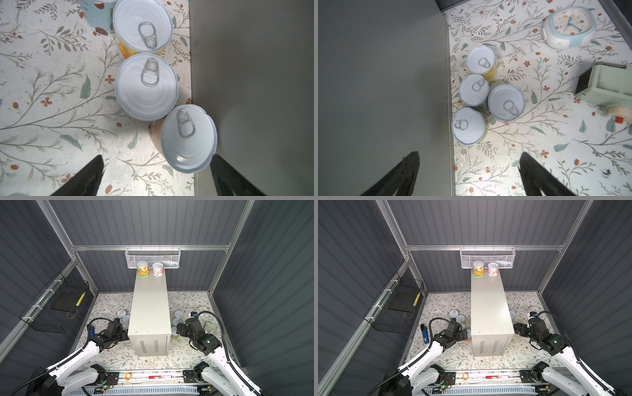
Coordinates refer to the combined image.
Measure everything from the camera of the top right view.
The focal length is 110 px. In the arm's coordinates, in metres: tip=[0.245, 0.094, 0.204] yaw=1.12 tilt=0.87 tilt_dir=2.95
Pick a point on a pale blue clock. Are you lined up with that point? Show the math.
Pale blue clock: at (569, 27)
Where the gripper would land if it went straight down: (492, 146)
Error right in the image ≈ 0.214 m
Error up in the image ≈ 0.255 m
Image right, in the arm's axes = (cos(yaw), sin(yaw)) = (cos(1.12), sin(1.12)) = (0.436, 0.900)
Image up, in the arm's axes = (-sin(yaw), cos(yaw)) = (-0.900, 0.436)
Move = error right × image right + error up × image up = 0.214 × (0.436, 0.900) + 0.255 × (-0.900, 0.436) = (-0.136, 0.304) m
New position = tip + move = (0.245, 0.094) + (-0.136, 0.304) = (0.109, 0.398) m
Distance to move = √((-0.136)² + 0.304²) = 0.333 m
Lined up (within 0.02 m)? 0.333 ≥ 0.02, so no
